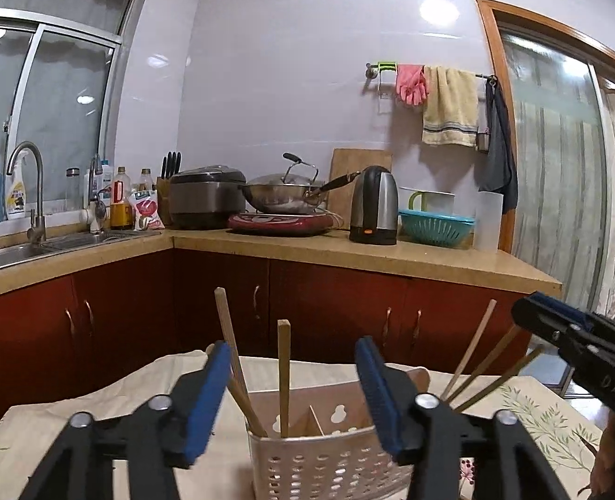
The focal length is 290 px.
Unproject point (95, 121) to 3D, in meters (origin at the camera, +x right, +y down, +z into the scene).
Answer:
(-1.107, -0.718, 1.103)

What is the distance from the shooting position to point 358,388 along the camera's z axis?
25.1cm

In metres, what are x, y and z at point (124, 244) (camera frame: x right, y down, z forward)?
(-0.517, -0.026, 0.694)

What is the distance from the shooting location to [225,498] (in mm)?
216

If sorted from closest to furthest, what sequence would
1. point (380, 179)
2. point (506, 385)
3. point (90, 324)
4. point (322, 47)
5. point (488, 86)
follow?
point (506, 385)
point (90, 324)
point (380, 179)
point (488, 86)
point (322, 47)

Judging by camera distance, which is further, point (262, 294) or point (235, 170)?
point (235, 170)

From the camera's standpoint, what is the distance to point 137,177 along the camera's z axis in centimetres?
109.5

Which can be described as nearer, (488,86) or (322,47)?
(488,86)

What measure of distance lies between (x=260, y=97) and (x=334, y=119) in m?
0.417

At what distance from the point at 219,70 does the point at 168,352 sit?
4.892 ft

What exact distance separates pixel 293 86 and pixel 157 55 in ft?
2.821

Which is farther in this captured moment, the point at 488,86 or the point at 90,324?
the point at 488,86

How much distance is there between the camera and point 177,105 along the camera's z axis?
1469mm

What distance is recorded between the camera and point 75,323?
52.5cm

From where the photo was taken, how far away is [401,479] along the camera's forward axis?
234mm

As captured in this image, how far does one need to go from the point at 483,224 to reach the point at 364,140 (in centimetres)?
61.6

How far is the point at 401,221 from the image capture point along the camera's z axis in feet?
3.197

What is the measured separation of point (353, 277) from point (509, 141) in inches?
35.32

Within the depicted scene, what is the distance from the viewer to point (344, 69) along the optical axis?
45.42 inches

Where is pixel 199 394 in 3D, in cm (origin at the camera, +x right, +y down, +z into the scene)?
(-3.5, 4.7, 8.0)

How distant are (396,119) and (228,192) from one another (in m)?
0.774

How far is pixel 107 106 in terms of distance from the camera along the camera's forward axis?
1101 millimetres

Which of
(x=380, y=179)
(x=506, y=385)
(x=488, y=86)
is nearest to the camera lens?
(x=506, y=385)
